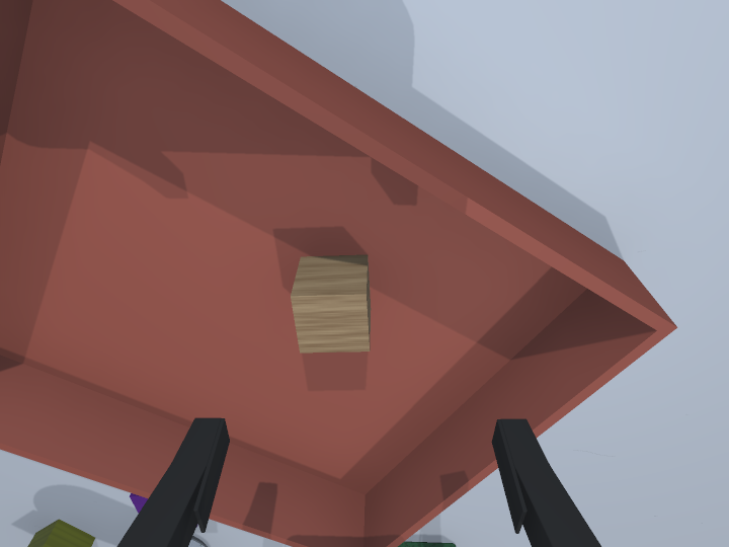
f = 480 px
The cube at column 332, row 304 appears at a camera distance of nineteen centimetres.
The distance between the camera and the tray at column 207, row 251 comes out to twenty-one centimetres.
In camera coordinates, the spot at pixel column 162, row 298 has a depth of twenty-two centimetres.
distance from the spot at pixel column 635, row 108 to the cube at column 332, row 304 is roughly thirteen centimetres
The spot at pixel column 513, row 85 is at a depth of seventeen centimetres.
